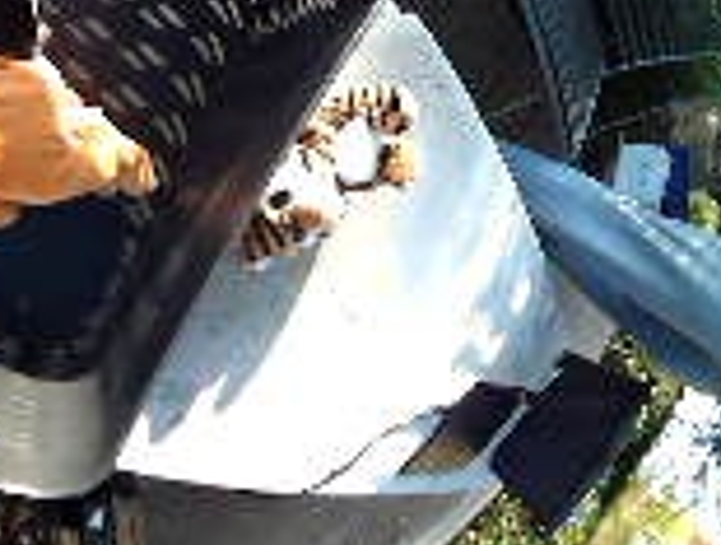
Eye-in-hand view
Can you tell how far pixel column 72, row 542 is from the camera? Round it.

About 37 cm.

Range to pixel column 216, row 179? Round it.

About 17 cm.

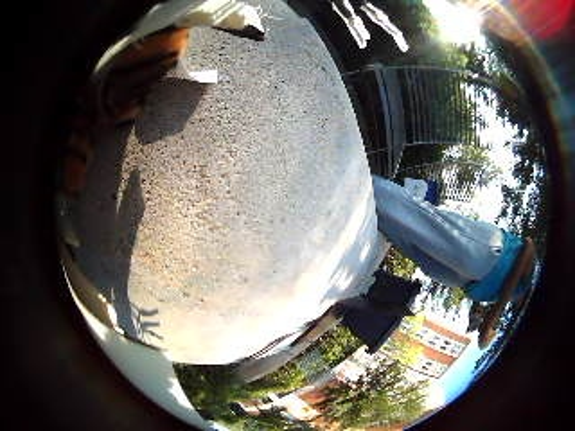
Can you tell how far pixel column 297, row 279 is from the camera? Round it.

About 18 cm.

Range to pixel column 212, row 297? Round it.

About 10 cm.

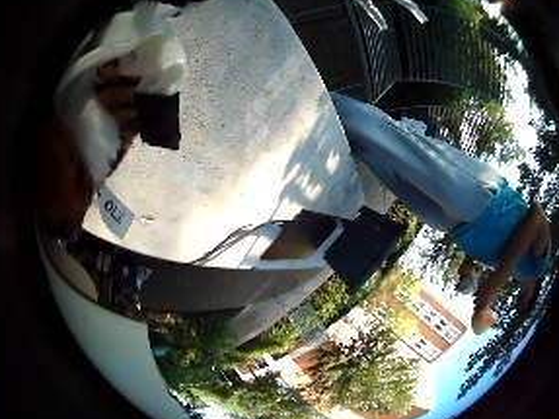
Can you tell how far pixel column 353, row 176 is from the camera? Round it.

About 57 cm.

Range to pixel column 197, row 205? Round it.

About 29 cm.

